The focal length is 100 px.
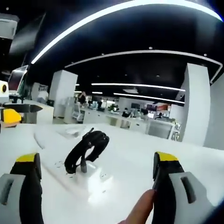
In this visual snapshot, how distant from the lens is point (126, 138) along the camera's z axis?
0.686m

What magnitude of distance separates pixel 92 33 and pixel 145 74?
2.604 meters

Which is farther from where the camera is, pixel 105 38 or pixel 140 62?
pixel 140 62

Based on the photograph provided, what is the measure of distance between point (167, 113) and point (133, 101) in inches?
75.32

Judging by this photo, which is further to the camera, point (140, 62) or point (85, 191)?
point (140, 62)

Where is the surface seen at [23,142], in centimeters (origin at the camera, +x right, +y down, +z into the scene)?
(-33.1, 12.1, 24.9)

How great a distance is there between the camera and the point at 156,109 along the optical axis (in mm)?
4639

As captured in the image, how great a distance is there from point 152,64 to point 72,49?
9.199 feet

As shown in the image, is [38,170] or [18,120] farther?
[18,120]

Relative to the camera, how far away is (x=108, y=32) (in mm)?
1880

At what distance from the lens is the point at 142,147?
539 millimetres

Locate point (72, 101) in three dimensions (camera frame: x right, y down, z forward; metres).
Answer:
(-1.500, -0.394, 3.592)

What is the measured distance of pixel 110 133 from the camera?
767 millimetres

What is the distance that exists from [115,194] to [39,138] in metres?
0.385

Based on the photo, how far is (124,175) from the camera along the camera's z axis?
0.249 meters

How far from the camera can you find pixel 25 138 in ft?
0.917

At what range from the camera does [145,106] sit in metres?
4.799
